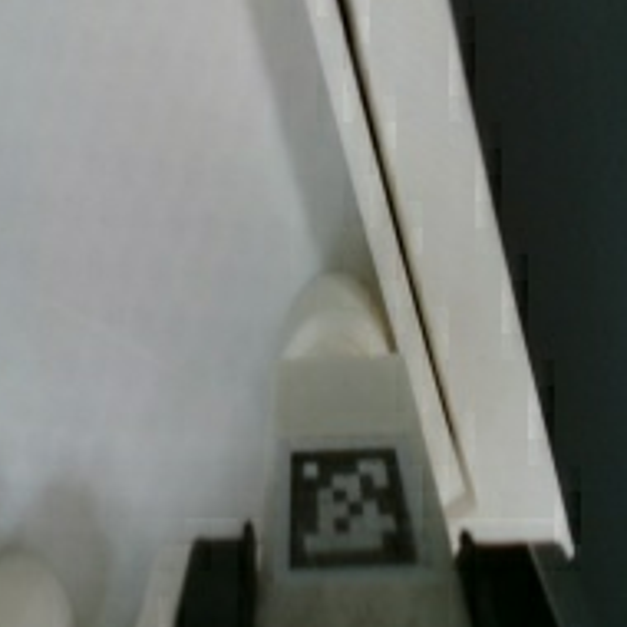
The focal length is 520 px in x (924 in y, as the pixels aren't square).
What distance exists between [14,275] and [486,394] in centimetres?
13.9

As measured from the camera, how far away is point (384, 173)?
0.129 m

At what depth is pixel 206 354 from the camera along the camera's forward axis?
16.2 cm

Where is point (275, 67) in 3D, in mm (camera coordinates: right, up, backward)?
(-11, 40, -150)

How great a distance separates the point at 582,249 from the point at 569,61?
0.032 metres

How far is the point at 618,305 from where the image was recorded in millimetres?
158

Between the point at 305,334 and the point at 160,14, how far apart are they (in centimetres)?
6.7

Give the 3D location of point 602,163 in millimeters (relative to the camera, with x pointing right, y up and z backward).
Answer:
(85, 25, -153)

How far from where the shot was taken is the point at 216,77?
15.1 cm

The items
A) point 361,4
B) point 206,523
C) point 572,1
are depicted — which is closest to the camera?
point 361,4

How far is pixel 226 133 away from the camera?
0.501ft

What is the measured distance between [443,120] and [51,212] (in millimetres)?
115

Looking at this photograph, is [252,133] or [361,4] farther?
[252,133]

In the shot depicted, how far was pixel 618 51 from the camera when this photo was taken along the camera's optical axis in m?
0.148

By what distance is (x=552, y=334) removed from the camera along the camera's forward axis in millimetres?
160

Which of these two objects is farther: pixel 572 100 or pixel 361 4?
pixel 572 100

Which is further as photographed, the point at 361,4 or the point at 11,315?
the point at 11,315

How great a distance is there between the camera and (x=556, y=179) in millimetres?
153

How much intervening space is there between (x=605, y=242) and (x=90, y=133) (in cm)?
15.4

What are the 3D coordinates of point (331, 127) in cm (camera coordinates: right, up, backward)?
(0.5, 3.1, -15.1)

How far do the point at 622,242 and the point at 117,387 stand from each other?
156 mm

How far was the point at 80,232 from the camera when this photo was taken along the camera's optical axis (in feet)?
0.517

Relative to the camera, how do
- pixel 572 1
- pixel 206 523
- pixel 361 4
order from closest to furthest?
pixel 361 4 < pixel 572 1 < pixel 206 523
